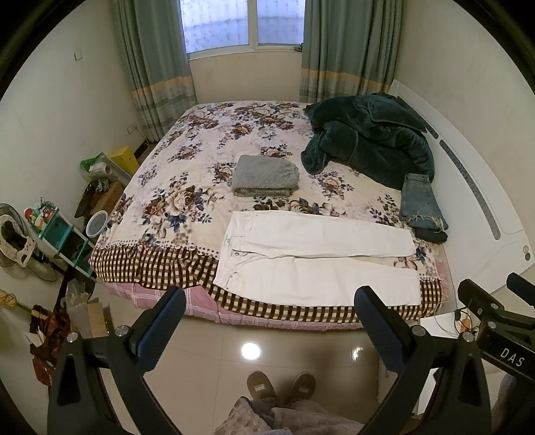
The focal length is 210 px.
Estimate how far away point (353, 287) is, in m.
0.695
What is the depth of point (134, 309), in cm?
105.6
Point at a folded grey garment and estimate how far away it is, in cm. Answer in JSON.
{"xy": [264, 176], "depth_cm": 93.5}
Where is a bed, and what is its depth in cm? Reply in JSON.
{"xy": [187, 174], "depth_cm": 105.7}
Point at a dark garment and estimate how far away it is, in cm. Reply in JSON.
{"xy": [431, 236], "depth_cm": 79.2}
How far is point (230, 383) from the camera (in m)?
0.853
